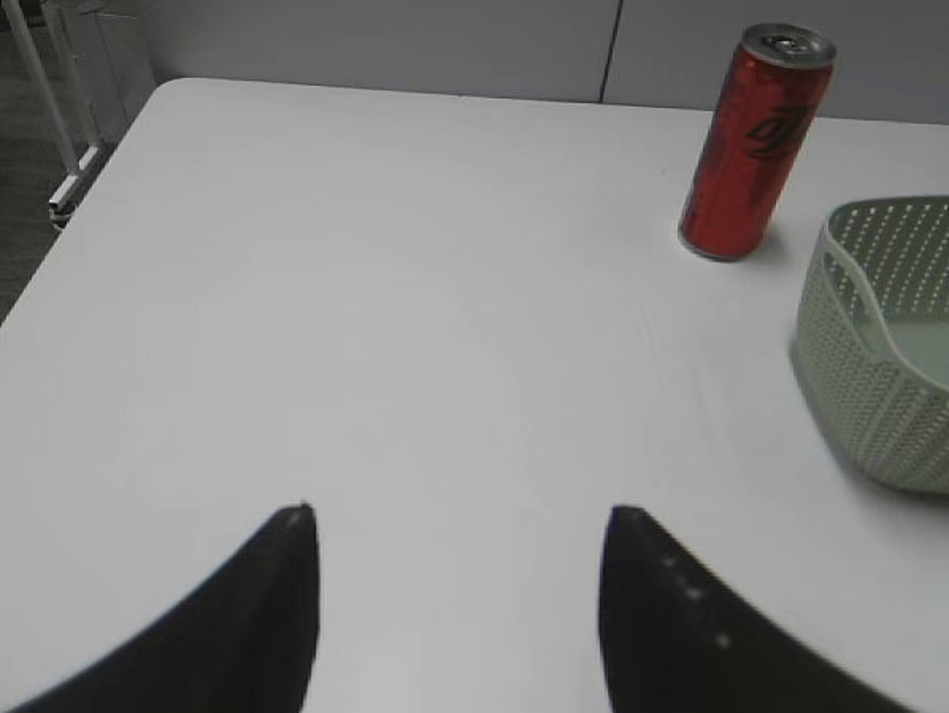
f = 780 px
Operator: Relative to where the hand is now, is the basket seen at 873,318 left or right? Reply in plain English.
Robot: In the photo, the basket seen at 873,318 is found to the right of the gripper.
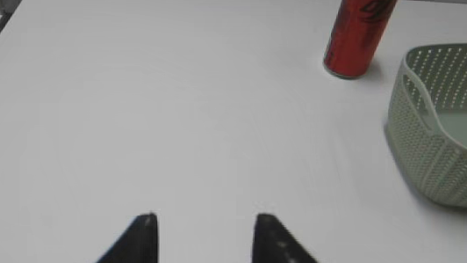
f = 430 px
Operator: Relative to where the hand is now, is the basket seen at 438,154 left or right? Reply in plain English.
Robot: In the photo, the basket seen at 438,154 is found to the right of the gripper.
